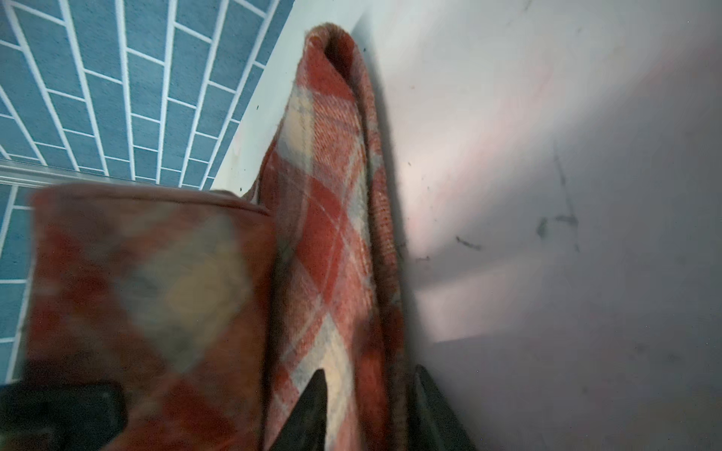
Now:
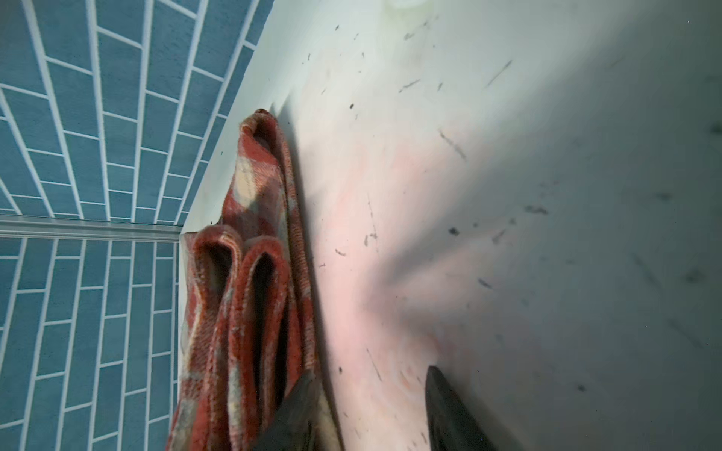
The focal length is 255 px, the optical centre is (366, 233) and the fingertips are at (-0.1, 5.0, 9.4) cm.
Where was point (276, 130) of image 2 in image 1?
[354, 54]
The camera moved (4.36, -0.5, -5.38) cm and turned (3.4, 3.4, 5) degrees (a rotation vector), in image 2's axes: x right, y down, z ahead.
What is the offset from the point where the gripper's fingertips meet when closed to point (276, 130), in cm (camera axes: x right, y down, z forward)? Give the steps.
Match in image 1: (354, 54)
Lens distortion: small
Corrected for the turn = (354, 54) rotated by (-3.4, -3.4, -5) degrees = (325, 77)
Shift in y = 77 - 130 = -53 px
Pixels from centre = 77 - 233 = -156 px
Depth = (focal length · move down - pixels from centre · move ahead) / shift = (255 · (-0.5) - (-156) · (-5.38)) / (-53) = (-127.5 - 839.28) / (-53) = -966.78 / (-53) = 18.2 cm
Right of the camera ≈ -6.4 cm
Down from the camera ≈ -6.9 cm
From the fingertips = (right, down, depth) - fingertips = (-6.4, -6.9, 18.2) - (-0.1, 5.0, 9.4) = (-6.3, -11.9, 8.8) cm
If I closed now, would that point be between the fingertips? no
